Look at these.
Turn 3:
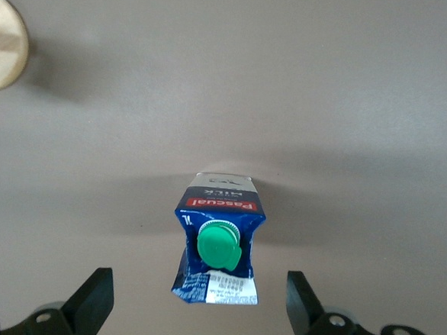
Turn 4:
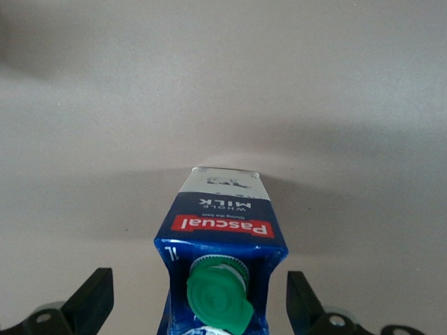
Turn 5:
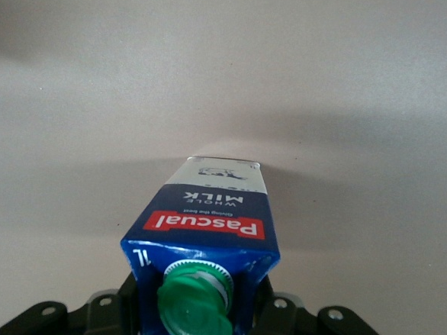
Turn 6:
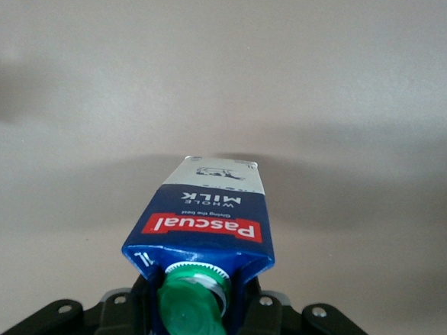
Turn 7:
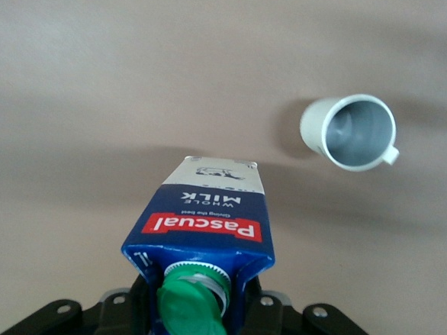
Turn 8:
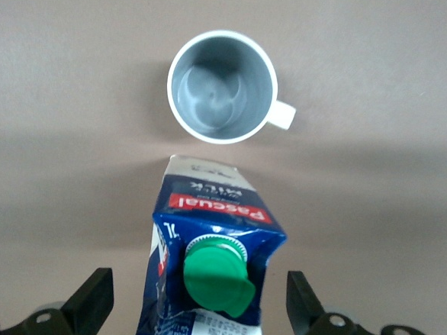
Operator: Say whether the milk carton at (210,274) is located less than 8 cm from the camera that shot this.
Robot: no
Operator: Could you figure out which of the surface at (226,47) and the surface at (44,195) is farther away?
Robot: the surface at (44,195)
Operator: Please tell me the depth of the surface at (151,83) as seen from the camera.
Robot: 31 cm
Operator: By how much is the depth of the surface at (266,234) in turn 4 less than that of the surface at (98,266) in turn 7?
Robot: 29 cm
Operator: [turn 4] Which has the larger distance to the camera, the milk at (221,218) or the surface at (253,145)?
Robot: the surface at (253,145)
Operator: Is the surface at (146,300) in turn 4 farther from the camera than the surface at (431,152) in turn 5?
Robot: yes
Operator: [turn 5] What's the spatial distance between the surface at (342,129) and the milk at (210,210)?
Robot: 20 cm
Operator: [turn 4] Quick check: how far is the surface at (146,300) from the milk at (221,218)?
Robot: 25 cm
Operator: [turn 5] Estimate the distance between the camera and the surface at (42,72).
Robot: 29 cm
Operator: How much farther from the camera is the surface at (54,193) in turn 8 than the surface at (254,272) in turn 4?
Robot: 17 cm
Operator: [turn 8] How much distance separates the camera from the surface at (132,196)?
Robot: 33 cm
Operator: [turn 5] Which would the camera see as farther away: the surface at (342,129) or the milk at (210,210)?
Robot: the surface at (342,129)
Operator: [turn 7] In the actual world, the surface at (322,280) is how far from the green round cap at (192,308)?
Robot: 41 cm
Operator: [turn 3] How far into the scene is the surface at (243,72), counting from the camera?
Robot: 39 cm
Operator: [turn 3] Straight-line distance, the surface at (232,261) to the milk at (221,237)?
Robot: 2 cm
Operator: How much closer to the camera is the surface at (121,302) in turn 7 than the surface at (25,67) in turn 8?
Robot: 18 cm
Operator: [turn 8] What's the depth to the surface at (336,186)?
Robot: 35 cm
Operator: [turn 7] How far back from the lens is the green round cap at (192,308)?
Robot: 12 cm
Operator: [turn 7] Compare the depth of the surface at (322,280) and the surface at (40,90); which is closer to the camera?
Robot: the surface at (40,90)
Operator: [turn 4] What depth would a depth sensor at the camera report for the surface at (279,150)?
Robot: 33 cm
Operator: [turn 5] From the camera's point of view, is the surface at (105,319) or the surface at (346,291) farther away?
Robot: the surface at (346,291)
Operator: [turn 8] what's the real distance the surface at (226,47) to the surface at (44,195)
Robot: 25 cm
